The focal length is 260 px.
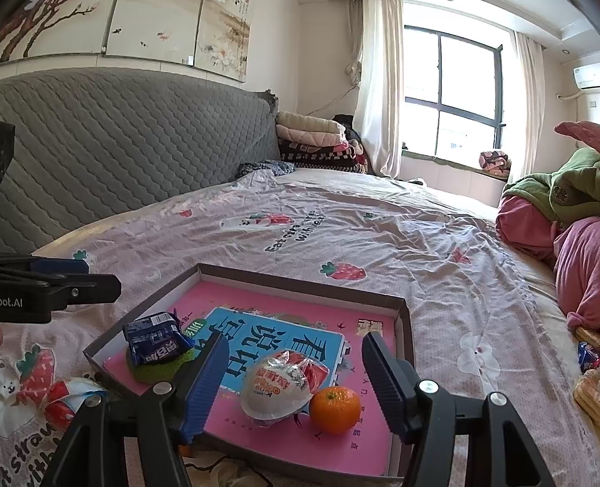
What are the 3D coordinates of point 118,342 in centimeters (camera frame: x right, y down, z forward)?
(-20.5, 10.5, 21.9)

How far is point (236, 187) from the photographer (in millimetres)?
898

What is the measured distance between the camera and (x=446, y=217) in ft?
2.387

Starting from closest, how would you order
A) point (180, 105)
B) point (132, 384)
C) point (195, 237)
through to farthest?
point (132, 384), point (195, 237), point (180, 105)

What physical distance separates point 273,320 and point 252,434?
15.2 cm

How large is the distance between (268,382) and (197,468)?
0.265ft

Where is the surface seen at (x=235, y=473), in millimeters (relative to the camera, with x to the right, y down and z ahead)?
(-42, 145, 109)

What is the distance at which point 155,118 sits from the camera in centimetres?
80.4

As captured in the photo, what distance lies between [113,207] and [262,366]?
31.98 inches

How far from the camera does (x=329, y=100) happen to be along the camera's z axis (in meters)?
2.468

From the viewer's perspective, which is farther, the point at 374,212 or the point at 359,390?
the point at 374,212

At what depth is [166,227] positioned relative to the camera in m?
0.551

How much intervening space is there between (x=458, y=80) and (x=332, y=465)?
3889 mm

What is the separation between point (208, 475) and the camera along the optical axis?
0.327 feet

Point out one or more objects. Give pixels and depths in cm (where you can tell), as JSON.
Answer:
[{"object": "blue snack packet", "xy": [156, 339], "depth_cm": 18.9}, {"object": "orange", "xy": [335, 410], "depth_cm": 15.2}, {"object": "pink book", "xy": [367, 437], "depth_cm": 15.1}, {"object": "grey quilted headboard", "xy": [113, 146], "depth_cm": 64.8}, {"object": "white wrapped ball snack", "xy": [279, 385], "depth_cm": 15.4}, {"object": "red-white wrapped snack", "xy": [65, 399]}]

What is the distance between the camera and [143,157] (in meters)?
0.784

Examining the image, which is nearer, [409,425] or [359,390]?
[409,425]

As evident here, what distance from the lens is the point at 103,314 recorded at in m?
0.269
